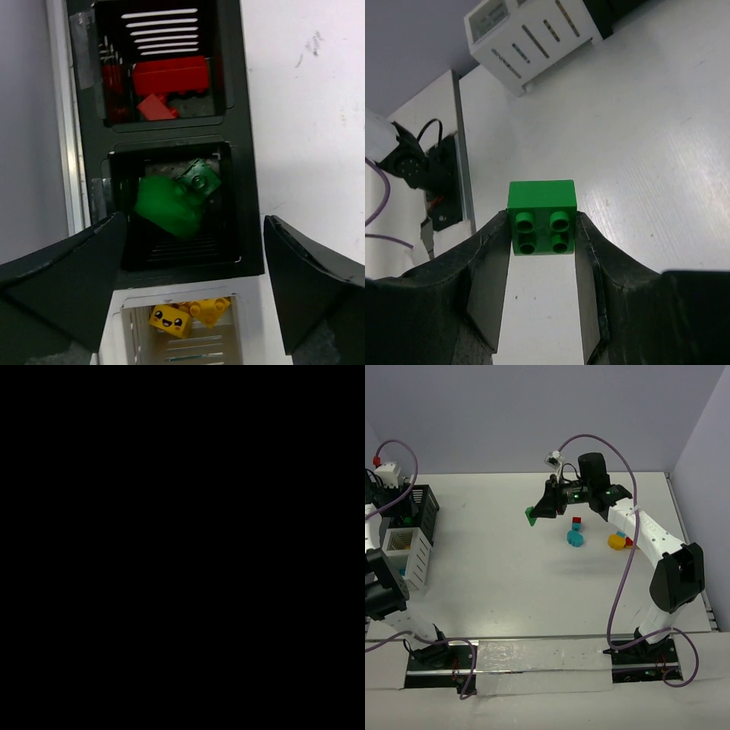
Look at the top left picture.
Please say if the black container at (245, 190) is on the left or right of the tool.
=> right
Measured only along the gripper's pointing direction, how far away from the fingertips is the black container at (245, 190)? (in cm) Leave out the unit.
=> 3.4
